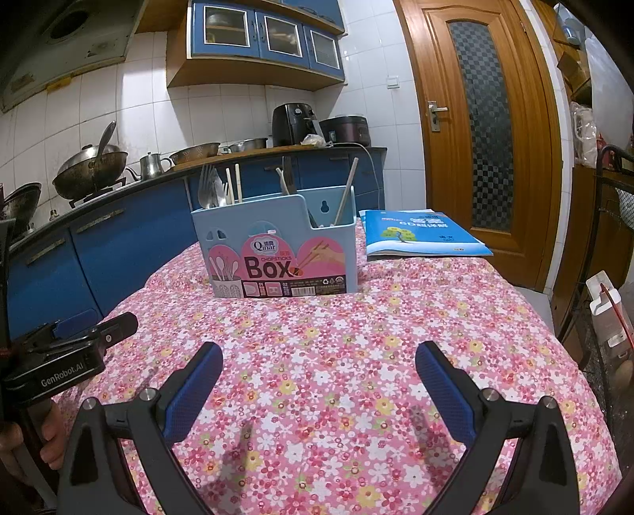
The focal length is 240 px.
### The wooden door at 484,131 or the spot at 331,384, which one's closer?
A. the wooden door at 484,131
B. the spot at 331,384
B

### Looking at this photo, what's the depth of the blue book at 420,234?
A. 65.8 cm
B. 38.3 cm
B

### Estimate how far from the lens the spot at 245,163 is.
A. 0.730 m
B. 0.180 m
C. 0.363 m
A

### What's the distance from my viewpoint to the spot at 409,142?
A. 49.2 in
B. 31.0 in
A

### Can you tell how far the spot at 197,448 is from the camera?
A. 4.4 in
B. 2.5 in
A

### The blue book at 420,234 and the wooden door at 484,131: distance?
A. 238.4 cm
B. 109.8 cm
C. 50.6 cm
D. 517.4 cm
B

